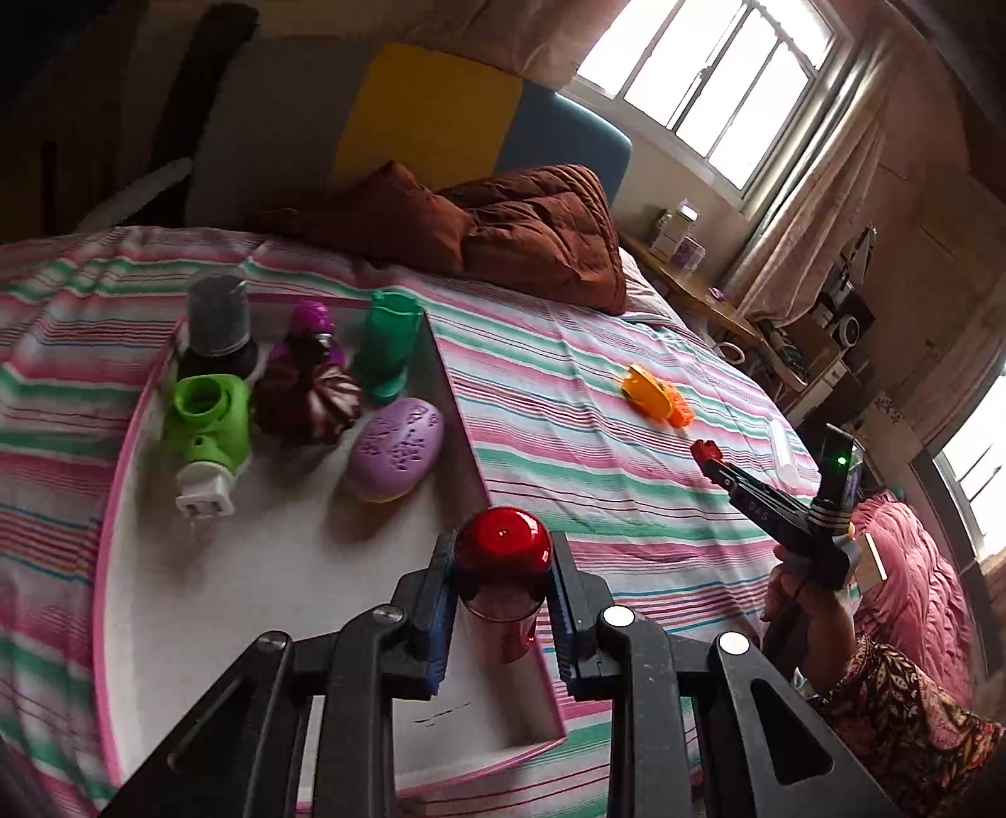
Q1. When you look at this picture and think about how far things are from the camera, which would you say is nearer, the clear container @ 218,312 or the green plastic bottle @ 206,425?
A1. The green plastic bottle.

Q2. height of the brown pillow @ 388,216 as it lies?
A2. 0.096 m.

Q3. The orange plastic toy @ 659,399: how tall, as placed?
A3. 0.026 m.

